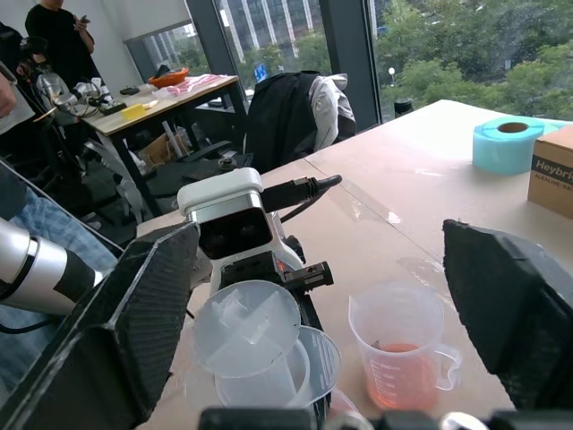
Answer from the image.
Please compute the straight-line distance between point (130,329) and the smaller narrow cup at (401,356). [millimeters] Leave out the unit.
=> 235
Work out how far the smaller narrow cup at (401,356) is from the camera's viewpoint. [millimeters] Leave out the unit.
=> 253
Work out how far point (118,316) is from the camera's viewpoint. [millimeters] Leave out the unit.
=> 61
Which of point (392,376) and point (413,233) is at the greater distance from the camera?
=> point (413,233)
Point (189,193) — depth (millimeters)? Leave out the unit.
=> 189
